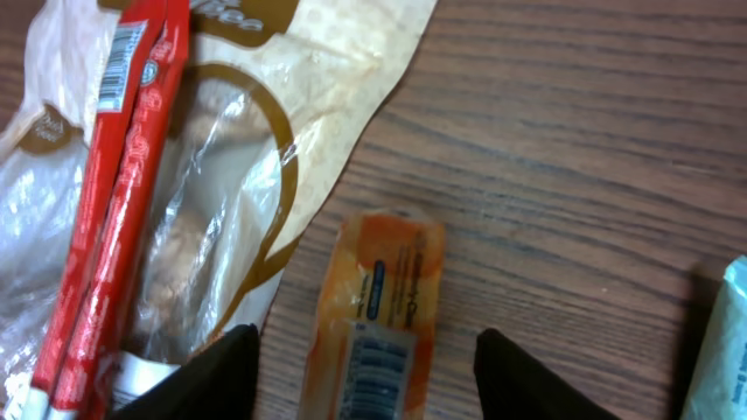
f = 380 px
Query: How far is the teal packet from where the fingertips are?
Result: 0.101 m
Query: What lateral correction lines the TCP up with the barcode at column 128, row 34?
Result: left 0.078 m
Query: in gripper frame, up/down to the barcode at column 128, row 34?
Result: up 0.072 m
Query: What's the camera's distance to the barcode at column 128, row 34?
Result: 0.121 m
